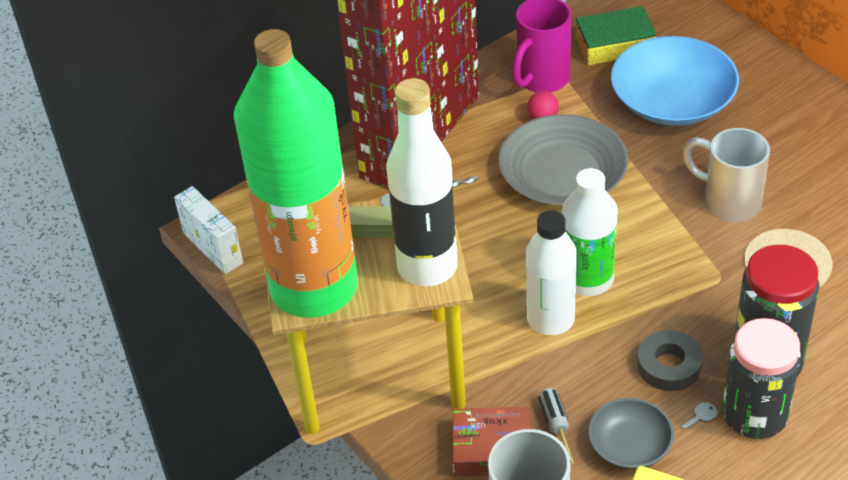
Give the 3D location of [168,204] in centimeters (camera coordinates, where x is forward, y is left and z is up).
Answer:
(218.0, 36.6, 5.1)

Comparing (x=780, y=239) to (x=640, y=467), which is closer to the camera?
(x=640, y=467)

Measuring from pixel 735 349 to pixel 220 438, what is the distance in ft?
4.218

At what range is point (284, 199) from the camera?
1.353m

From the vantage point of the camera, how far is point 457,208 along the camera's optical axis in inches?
71.68

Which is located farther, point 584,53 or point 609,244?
point 584,53

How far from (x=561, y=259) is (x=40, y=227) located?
1.800 meters

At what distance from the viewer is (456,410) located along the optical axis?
1588 millimetres

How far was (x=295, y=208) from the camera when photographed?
4.466 feet

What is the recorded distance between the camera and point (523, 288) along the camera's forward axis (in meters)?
1.730

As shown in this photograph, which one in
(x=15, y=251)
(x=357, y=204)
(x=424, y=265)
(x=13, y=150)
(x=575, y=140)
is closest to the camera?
(x=424, y=265)

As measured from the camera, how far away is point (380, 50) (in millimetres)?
1679

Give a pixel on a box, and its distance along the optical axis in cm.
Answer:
(482, 435), 156.4 cm

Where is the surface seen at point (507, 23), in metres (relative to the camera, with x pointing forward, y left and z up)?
(2.428, -0.133, 0.346)

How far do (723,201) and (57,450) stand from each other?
1.478 metres

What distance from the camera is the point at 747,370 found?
1.501 m

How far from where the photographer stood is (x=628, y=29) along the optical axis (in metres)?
1.972

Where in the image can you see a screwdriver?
(555, 414)

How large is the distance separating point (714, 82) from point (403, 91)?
70.2 cm
